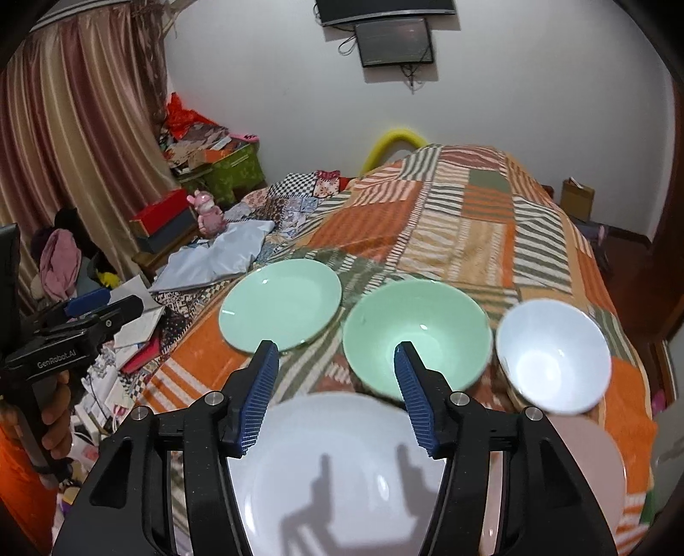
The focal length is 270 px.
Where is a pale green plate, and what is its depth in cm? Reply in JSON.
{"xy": [280, 304], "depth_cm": 38.1}
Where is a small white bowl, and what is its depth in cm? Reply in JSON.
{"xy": [554, 355], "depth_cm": 22.0}
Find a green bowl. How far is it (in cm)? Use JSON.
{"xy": [417, 334], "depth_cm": 28.9}
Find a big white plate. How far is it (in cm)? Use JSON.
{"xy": [338, 471], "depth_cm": 18.4}
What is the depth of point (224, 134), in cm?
160.4
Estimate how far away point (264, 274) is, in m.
0.430
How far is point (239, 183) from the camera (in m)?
1.547
